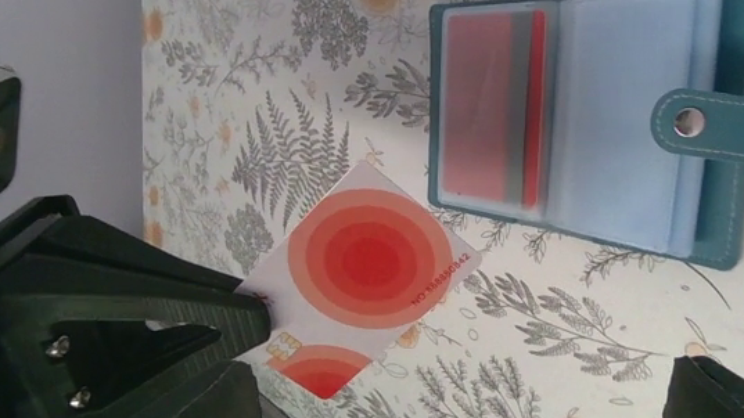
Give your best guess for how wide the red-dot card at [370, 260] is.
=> 5.0 centimeters.
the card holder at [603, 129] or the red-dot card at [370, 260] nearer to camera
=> The red-dot card.
